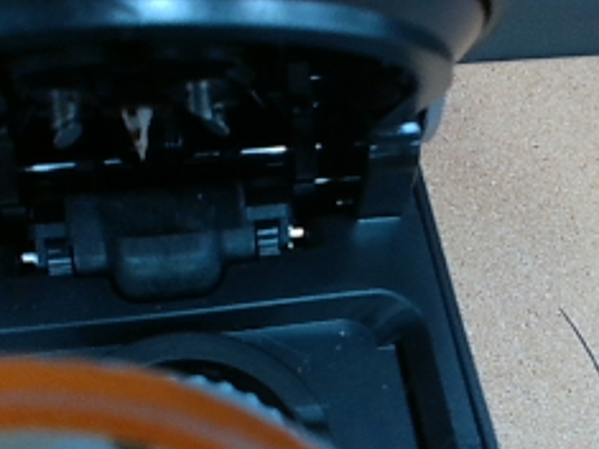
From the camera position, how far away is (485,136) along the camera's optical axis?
0.531m

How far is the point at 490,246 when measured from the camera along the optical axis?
19.19 inches

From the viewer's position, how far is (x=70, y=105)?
4.30 inches

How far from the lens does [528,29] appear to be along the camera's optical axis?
536mm

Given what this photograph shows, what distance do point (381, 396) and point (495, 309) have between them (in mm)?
321

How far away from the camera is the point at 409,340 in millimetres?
163

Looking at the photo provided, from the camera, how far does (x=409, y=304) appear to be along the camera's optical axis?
0.162 meters

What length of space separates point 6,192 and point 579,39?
0.482 meters

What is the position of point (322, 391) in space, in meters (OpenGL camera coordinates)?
(0.005, -0.035, -0.161)

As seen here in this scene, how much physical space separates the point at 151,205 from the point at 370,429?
6.3cm

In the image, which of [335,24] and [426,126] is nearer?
[335,24]

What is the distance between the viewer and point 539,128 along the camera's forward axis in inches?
21.15

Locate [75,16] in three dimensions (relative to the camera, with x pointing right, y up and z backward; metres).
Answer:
(-0.020, 0.019, -0.072)

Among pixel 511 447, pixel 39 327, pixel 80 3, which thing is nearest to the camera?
pixel 80 3

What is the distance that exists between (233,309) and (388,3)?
0.089m

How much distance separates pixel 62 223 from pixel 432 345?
78 mm

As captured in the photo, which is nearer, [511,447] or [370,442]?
[370,442]

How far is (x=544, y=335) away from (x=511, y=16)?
212mm

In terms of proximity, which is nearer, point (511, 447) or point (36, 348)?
point (36, 348)

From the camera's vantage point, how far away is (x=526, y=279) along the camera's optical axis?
0.477m

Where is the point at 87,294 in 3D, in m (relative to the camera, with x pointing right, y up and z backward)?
(-0.043, -0.014, -0.158)

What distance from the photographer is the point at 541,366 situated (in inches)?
17.69

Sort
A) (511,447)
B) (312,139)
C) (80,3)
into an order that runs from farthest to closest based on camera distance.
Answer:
1. (511,447)
2. (312,139)
3. (80,3)
